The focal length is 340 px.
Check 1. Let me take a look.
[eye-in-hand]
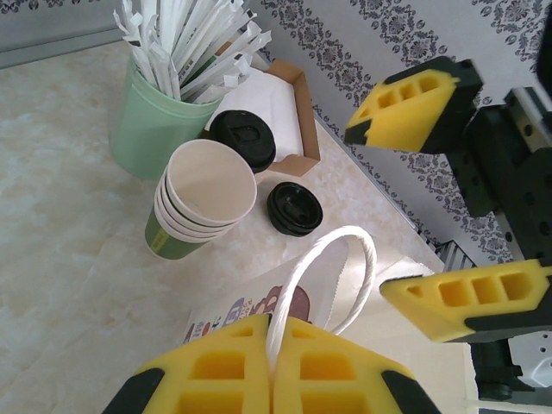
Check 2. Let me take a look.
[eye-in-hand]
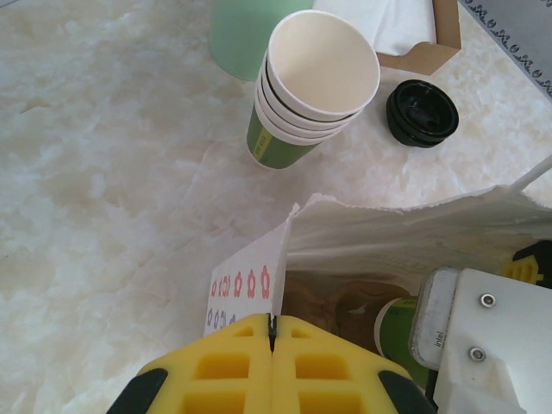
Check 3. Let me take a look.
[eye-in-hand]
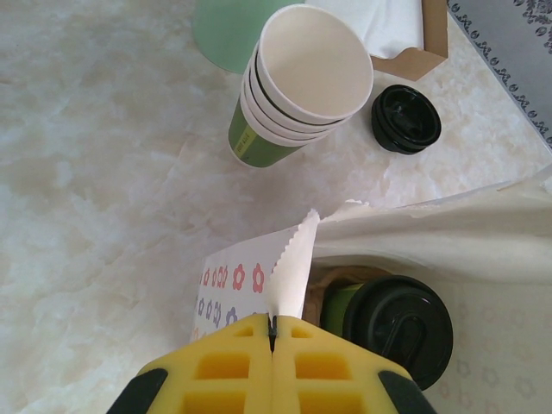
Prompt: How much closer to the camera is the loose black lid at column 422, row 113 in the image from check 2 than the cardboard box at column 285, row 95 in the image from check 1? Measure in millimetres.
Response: 212 millimeters

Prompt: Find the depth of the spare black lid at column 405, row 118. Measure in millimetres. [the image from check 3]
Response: 435 millimeters

